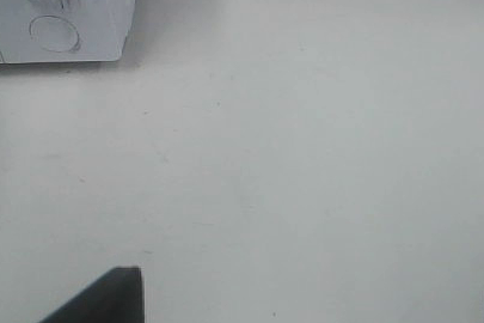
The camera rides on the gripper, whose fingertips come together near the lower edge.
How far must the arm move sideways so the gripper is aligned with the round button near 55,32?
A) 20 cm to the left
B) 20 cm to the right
A) 20 cm to the left

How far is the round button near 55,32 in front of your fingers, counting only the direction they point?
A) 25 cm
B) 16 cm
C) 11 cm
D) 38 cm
D) 38 cm

